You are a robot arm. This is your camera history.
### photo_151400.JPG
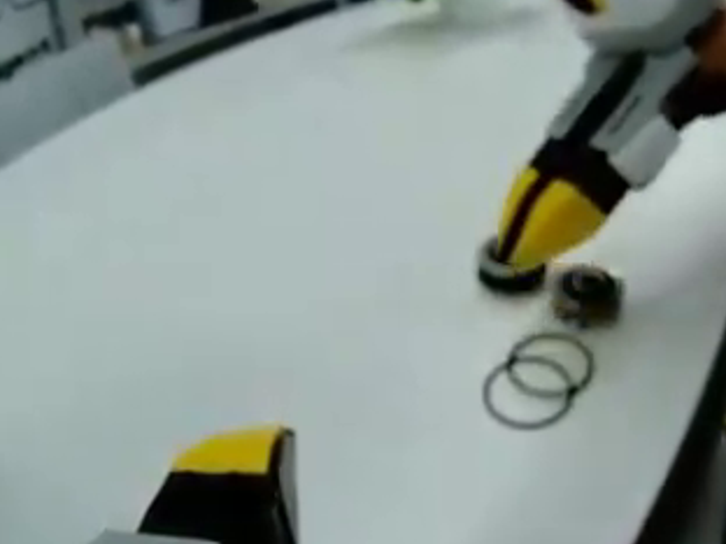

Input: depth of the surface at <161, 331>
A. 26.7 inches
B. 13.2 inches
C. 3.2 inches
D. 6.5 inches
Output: B. 13.2 inches
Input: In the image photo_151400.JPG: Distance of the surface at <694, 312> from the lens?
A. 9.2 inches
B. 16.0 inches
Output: A. 9.2 inches
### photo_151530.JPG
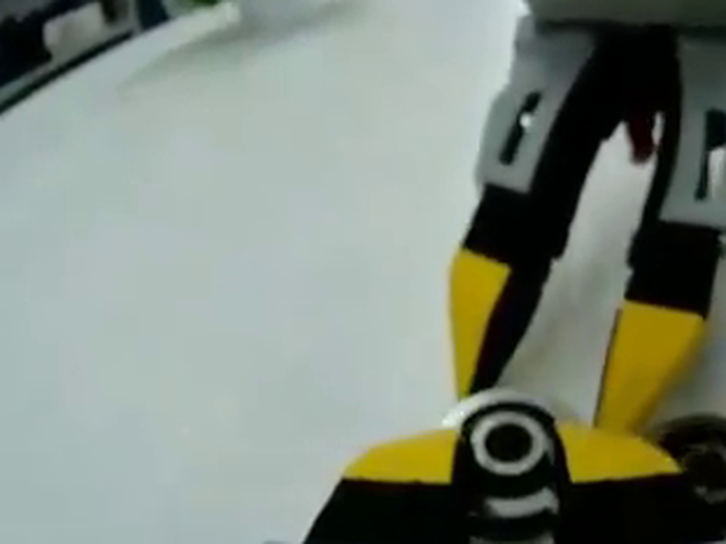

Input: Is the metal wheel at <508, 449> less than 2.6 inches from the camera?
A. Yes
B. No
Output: B. No
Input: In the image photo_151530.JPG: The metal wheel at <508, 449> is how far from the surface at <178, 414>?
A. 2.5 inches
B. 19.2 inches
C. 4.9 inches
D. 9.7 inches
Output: C. 4.9 inches
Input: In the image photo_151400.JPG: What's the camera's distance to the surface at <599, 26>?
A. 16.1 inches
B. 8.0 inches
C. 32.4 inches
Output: B. 8.0 inches
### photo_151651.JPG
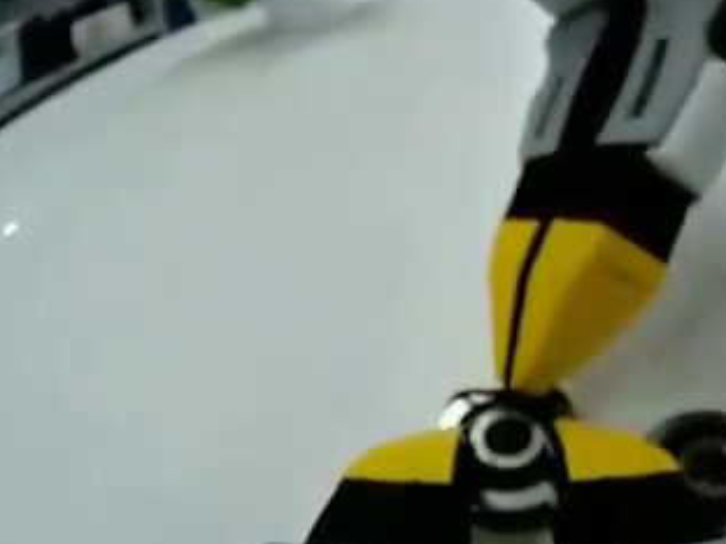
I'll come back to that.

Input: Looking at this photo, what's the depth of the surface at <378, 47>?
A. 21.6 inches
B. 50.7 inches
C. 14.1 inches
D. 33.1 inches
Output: A. 21.6 inches
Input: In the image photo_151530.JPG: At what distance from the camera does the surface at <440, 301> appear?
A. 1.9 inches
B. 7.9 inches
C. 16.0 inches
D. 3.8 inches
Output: B. 7.9 inches
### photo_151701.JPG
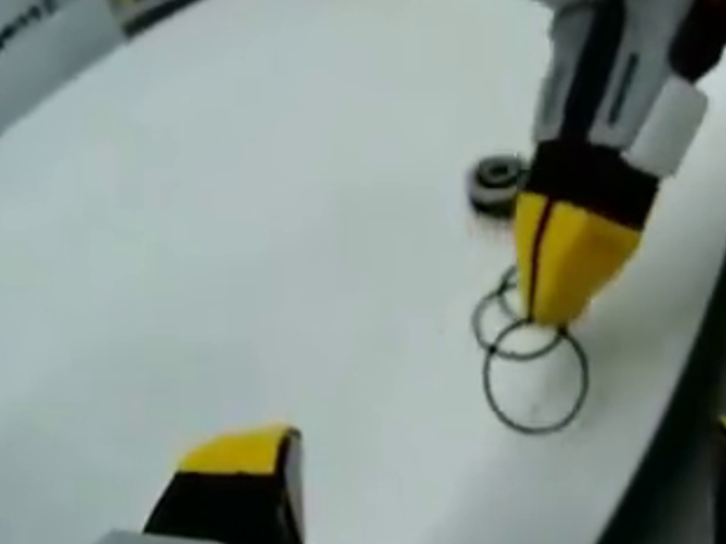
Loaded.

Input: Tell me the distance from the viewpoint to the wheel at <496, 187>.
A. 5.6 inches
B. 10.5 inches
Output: B. 10.5 inches
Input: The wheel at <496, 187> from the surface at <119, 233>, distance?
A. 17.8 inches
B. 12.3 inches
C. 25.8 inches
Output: B. 12.3 inches
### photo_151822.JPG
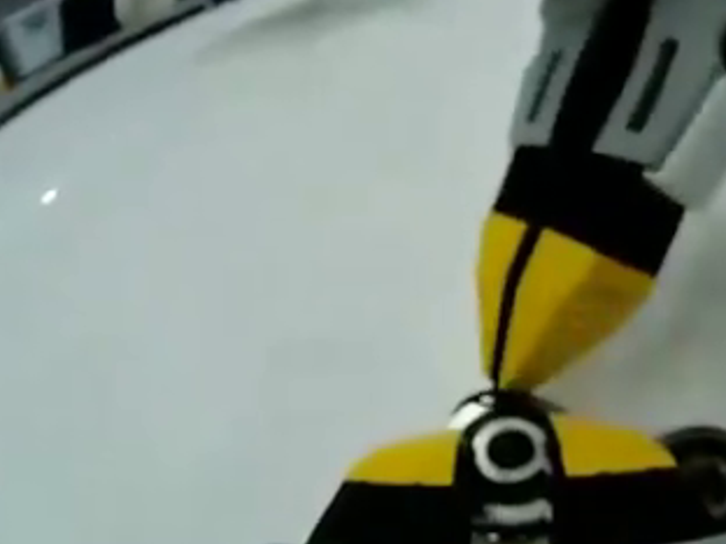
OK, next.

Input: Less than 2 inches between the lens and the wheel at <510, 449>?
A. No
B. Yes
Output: A. No
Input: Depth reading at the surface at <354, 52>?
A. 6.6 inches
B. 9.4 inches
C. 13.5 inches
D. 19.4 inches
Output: D. 19.4 inches
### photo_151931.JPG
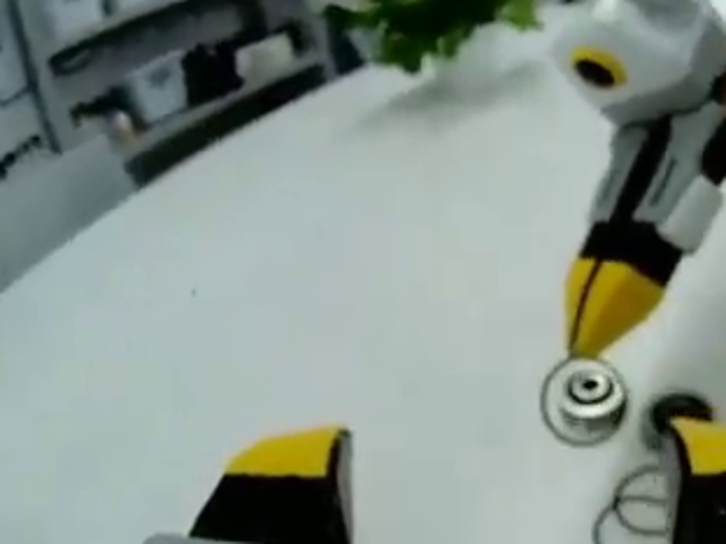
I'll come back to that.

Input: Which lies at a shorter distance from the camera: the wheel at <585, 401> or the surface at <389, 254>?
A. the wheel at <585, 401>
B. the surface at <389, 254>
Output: A. the wheel at <585, 401>
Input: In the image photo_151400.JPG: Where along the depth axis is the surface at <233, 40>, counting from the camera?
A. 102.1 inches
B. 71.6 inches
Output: A. 102.1 inches
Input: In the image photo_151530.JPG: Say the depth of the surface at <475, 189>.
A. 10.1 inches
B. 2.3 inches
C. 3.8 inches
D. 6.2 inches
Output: A. 10.1 inches
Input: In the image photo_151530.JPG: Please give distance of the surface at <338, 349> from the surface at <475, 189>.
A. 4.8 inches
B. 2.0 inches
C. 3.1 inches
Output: A. 4.8 inches
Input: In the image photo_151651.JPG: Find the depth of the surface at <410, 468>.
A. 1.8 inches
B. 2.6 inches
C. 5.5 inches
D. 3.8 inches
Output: D. 3.8 inches
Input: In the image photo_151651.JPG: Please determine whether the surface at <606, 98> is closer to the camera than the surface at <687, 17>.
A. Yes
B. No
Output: B. No
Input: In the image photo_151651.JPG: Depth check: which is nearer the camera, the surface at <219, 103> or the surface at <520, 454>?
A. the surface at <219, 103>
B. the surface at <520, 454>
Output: B. the surface at <520, 454>
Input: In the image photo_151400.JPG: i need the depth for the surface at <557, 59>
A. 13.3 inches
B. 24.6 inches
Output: B. 24.6 inches
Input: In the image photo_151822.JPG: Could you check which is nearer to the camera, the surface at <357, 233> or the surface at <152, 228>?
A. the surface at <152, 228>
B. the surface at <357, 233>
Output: B. the surface at <357, 233>
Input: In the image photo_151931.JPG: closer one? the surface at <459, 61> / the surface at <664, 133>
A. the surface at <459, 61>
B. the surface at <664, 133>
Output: B. the surface at <664, 133>
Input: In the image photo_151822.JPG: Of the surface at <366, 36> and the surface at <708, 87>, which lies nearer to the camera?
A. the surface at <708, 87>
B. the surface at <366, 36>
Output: A. the surface at <708, 87>
